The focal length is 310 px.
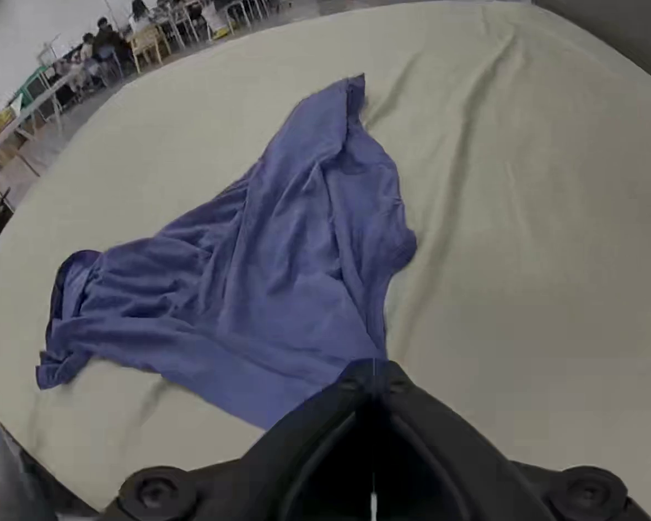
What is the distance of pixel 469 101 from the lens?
0.392 metres

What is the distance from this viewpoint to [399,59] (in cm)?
53.6

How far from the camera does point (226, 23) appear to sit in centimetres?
364.7

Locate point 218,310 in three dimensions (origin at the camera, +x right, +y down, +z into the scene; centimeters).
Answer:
(-10.3, 4.8, 28.9)

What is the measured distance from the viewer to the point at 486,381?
19.5cm

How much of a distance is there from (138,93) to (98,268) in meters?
1.034

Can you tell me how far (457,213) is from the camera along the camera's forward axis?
285 millimetres

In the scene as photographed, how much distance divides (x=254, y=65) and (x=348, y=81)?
0.455 meters

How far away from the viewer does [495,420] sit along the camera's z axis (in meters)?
0.177

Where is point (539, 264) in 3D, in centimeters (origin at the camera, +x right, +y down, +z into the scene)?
(18.5, 0.7, 23.0)

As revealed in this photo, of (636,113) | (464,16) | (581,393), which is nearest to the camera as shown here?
(581,393)

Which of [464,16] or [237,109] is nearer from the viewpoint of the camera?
[237,109]

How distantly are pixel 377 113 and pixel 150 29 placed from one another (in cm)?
551.2

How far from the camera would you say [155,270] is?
13.14 inches

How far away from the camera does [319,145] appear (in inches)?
14.71

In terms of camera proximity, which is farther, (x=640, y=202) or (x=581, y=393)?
(x=640, y=202)

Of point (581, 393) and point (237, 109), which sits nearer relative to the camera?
point (581, 393)

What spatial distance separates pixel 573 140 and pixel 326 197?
1.082 ft

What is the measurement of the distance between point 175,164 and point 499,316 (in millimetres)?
530

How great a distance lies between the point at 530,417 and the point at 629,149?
0.381 m

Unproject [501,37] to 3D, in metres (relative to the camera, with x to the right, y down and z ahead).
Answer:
(0.403, -0.529, 0.532)

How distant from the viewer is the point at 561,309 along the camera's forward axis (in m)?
0.202

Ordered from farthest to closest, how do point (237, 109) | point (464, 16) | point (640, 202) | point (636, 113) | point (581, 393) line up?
1. point (464, 16)
2. point (237, 109)
3. point (636, 113)
4. point (640, 202)
5. point (581, 393)
